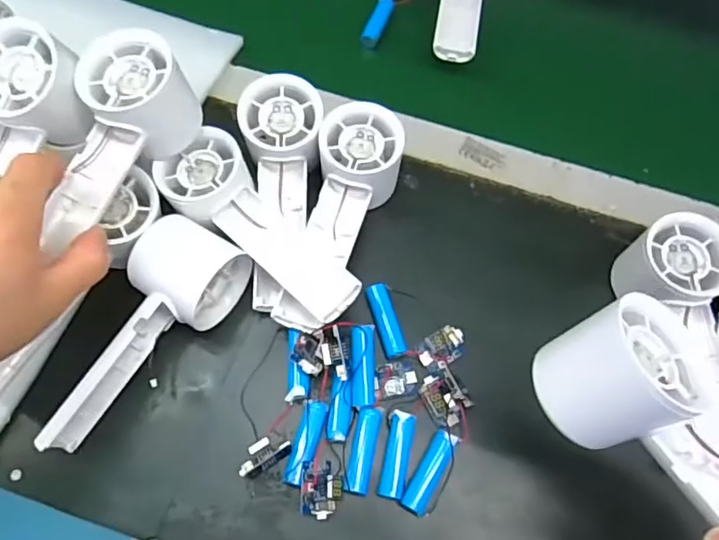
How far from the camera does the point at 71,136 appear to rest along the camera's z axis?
0.334 m

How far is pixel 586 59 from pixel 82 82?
934mm

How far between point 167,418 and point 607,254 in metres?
0.323

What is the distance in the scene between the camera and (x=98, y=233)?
1.027 feet

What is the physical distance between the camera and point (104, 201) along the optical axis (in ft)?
1.058

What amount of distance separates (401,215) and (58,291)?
23.5 centimetres

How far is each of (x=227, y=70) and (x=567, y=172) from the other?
0.944ft

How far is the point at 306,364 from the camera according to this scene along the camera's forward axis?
0.341 m

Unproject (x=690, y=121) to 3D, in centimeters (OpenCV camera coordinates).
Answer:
(49.8, -22.4, 83.6)

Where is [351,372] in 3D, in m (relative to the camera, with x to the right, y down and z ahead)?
(-0.005, 0.065, 0.349)

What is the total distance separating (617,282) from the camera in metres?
0.391

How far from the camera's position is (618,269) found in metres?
0.393

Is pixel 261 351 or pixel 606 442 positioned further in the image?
pixel 261 351

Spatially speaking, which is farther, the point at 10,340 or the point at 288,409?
the point at 288,409

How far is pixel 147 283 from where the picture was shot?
341 mm

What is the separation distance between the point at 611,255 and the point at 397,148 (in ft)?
0.570

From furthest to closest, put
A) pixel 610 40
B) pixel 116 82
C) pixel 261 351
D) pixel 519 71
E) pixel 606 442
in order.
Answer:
pixel 519 71
pixel 610 40
pixel 261 351
pixel 116 82
pixel 606 442

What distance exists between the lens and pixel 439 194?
0.422 meters

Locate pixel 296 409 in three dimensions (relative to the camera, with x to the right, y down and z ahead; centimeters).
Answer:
(-4.0, 8.9, 35.4)

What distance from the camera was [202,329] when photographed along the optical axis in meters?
0.356

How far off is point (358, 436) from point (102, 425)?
0.159 meters

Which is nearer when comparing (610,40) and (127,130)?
(127,130)

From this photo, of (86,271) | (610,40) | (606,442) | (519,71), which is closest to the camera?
(606,442)
